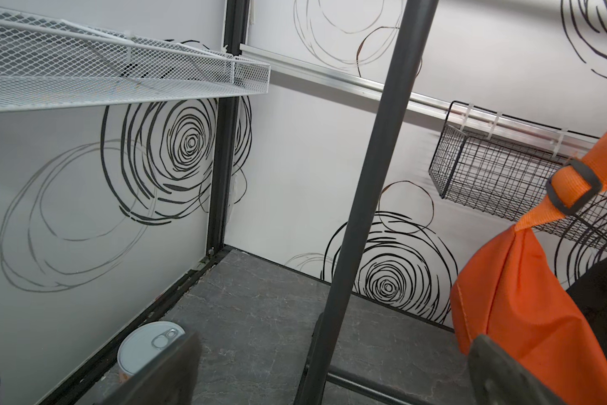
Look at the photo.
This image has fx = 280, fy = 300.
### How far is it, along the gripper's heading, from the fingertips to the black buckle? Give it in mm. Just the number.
123

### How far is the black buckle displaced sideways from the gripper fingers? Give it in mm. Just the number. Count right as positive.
+174

